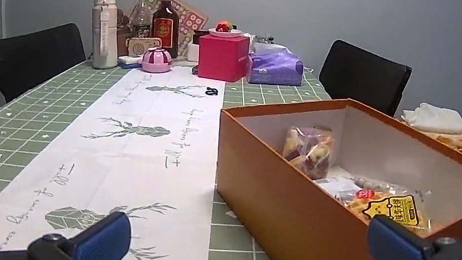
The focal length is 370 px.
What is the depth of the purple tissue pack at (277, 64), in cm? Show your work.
True span ≈ 14.5 cm
Edge pixels: (251, 62), (303, 67)
Span in pixels = √((303 − 251)² + (67 − 62)²) = 52 px
Depth = focal length × true span ÷ span in pixels = 370 × 14.5 ÷ 52 = 103.2 cm
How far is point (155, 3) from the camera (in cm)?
123.1
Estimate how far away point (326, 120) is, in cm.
53.8
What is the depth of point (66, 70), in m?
1.026
